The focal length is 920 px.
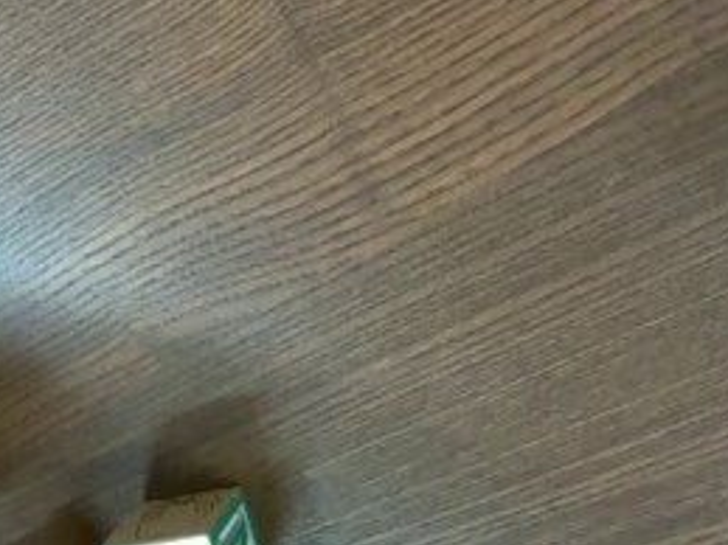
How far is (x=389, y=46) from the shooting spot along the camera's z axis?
0.704 feet

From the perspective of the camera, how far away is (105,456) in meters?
0.245

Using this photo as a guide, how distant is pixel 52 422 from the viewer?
0.246 meters

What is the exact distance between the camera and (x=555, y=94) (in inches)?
8.29

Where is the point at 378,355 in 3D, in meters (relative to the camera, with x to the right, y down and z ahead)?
(0.003, 0.021, 0.227)

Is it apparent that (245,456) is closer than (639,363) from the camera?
No

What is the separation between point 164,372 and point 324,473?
5.0 centimetres

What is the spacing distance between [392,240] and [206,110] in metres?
0.055

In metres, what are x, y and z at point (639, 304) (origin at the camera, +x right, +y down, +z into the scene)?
(0.064, 0.008, 0.216)

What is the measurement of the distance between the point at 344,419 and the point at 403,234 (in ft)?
0.164

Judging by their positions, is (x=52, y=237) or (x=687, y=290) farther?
(x=52, y=237)

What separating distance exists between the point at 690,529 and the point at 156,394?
0.139 metres

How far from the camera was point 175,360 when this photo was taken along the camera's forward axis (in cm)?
23.7

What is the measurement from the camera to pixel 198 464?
24.1 cm

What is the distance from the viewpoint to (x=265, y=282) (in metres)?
0.229

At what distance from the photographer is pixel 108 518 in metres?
0.248

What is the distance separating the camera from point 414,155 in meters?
0.218

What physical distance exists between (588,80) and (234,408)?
119 millimetres

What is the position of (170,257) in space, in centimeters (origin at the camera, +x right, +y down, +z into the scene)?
(-5.0, -0.4, 23.2)

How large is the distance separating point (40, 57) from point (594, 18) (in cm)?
13.5
